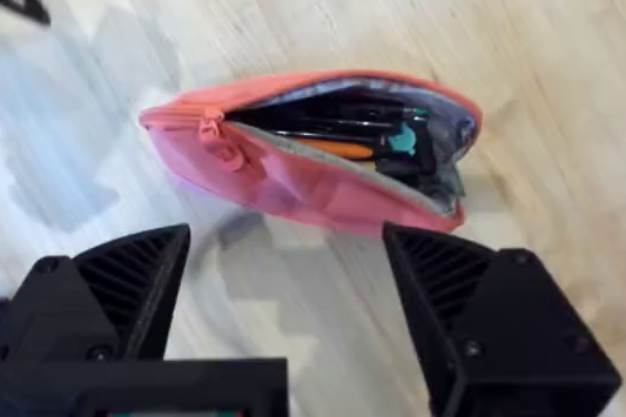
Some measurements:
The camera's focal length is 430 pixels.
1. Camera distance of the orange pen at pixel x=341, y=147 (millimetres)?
297 millimetres
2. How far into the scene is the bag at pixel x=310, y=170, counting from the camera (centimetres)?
27.3 centimetres
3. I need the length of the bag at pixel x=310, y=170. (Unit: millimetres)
215 millimetres
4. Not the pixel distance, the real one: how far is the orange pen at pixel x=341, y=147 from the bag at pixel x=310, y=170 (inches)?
1.5 inches
